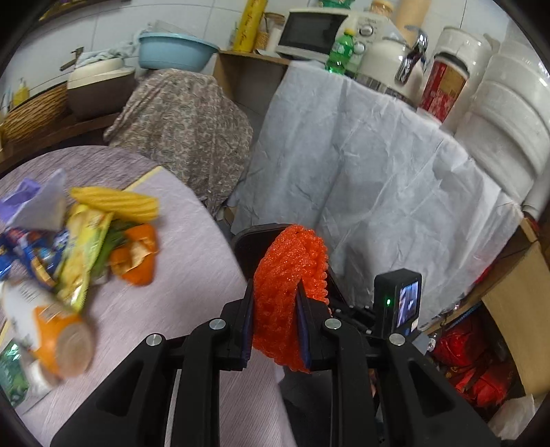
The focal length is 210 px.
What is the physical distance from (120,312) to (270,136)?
623 millimetres

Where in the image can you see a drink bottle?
(52,330)

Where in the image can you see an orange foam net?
[289, 275]

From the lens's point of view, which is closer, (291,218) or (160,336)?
(160,336)

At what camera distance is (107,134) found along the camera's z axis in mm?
465

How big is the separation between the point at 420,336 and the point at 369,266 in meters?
0.247

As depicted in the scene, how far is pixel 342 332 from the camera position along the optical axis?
69 mm

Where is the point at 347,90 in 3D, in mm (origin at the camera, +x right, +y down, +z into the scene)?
(178, -346, 414)

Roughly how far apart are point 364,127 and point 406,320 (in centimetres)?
40.0

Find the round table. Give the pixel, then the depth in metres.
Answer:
(193, 275), 0.201 metres

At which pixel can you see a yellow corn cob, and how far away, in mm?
(117, 203), 151 mm

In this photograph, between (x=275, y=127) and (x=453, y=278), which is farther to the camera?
(x=275, y=127)

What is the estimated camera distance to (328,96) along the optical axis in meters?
0.452

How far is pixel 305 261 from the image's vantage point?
0.373 feet

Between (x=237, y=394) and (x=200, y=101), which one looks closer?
(x=237, y=394)

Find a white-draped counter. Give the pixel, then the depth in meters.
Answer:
(378,172), 0.395 meters

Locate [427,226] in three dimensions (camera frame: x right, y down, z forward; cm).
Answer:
(29.9, -0.8, 33.8)

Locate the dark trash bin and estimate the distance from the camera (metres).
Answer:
[248,237], 0.486 metres

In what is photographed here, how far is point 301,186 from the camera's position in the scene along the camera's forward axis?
0.589 metres

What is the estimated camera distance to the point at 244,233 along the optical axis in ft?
1.554

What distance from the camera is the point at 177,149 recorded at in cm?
67.0

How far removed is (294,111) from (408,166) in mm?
350

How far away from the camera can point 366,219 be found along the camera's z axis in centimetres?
42.3
